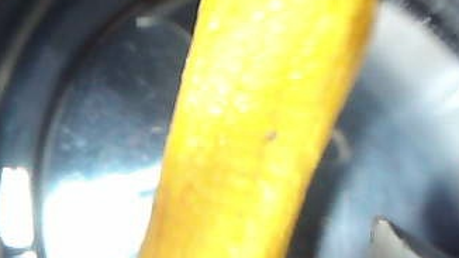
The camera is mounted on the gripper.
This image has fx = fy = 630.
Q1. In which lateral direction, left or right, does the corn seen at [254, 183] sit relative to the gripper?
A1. right

